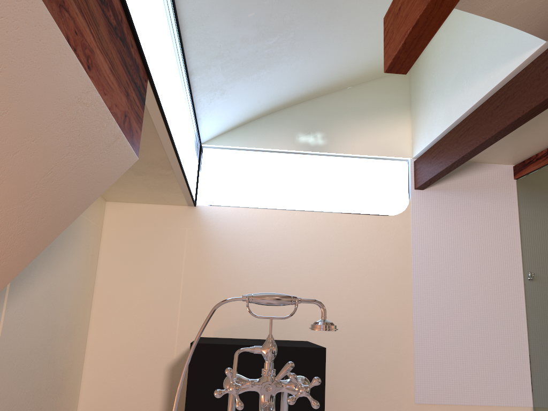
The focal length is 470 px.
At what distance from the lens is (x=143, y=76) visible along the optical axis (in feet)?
6.26

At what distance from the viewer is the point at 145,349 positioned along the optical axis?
4.05 metres

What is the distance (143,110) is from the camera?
195 centimetres

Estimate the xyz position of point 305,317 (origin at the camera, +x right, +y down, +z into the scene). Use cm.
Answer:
(28, 82, 422)

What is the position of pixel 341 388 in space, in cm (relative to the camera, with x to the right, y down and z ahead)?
(59, 143, 414)

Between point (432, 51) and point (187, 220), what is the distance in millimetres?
2728

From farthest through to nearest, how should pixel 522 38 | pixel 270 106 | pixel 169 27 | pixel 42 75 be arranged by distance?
1. pixel 270 106
2. pixel 522 38
3. pixel 169 27
4. pixel 42 75

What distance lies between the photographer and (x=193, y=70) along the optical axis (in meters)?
3.21

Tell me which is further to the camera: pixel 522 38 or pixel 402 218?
pixel 402 218

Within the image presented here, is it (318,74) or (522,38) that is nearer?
(522,38)

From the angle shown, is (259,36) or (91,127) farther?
(259,36)

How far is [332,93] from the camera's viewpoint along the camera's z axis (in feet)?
15.6

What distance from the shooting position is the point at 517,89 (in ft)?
9.64

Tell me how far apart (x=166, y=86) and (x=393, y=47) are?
129 centimetres

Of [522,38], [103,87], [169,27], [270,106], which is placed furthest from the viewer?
[270,106]

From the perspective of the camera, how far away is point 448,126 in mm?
3876

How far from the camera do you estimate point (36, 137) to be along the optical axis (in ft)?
4.09

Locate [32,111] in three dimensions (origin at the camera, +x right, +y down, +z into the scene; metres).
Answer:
(-0.59, -0.28, 1.16)

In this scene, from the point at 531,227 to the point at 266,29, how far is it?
3016 mm

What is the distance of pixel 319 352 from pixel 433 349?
1.66m

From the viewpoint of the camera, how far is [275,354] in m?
1.16

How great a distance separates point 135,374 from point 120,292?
705 millimetres

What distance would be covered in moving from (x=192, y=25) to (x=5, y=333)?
2009 mm
